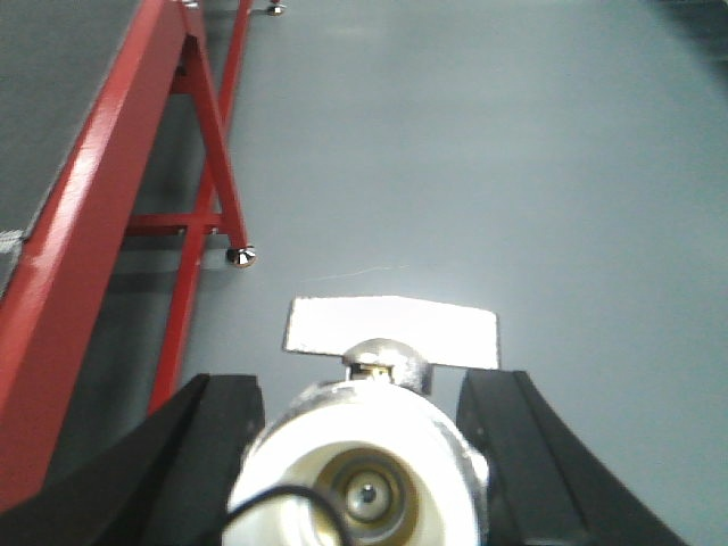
[request] Find how much deeper point x=644, y=216 is than point x=423, y=329 in this image. [feet] Digits only.
[reply] 4.5
[request] Find how much deeper point x=702, y=280 is than the valve at x=358, y=466 in this image. [feet] Digits only.
[reply] 4.4
[request] Find how much deeper point x=596, y=382 is than point x=55, y=497 in this image. [feet] Digits only.
[reply] 4.0
